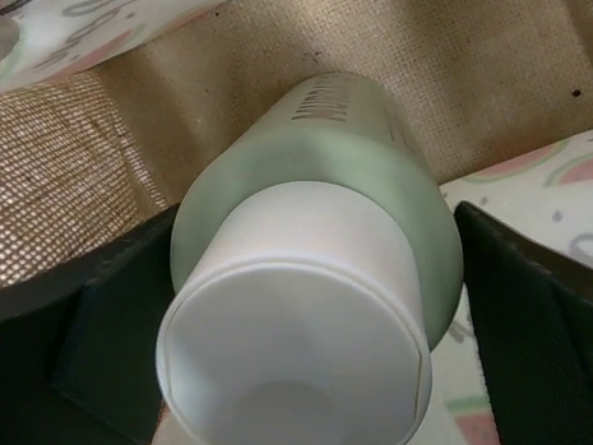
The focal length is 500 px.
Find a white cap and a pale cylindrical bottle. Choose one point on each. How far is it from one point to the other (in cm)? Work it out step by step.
White cap: at (292, 353), depth ≈ 7.8 cm
Pale cylindrical bottle: at (318, 249), depth ≈ 7.7 cm
Gap across the image ≈ 1.7 cm
Depth gap = 7.8 − 7.7 = 0.1 cm
Straight-line distance = √(gap across the image² + depth gap²) = √(1.7² + 0.1²) = 1.7 cm
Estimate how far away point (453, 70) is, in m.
0.22
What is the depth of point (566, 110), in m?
0.22
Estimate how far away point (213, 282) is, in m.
0.08
